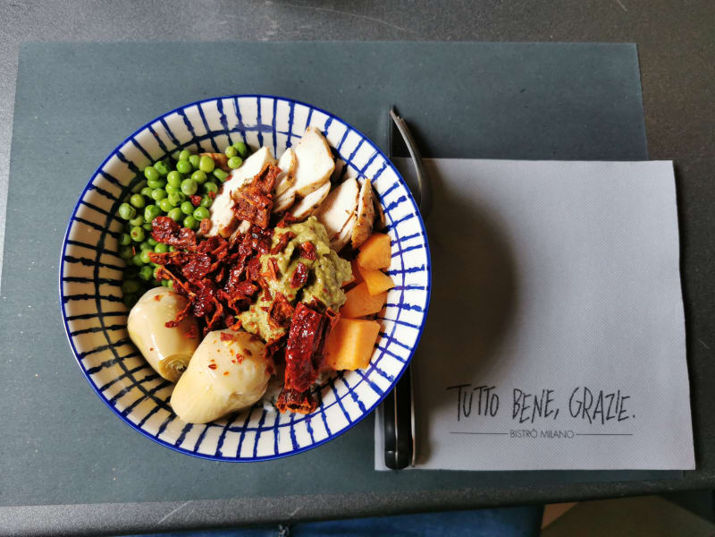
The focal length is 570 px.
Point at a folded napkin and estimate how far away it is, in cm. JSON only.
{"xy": [552, 320], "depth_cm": 38.8}
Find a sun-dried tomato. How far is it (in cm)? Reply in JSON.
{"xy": [303, 347], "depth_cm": 30.1}
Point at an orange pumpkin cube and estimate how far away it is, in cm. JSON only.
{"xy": [351, 344], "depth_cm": 32.0}
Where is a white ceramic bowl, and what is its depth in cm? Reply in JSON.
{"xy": [110, 312], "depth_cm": 32.6}
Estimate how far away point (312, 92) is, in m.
0.41
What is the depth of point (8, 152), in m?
0.40
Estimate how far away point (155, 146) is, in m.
0.33
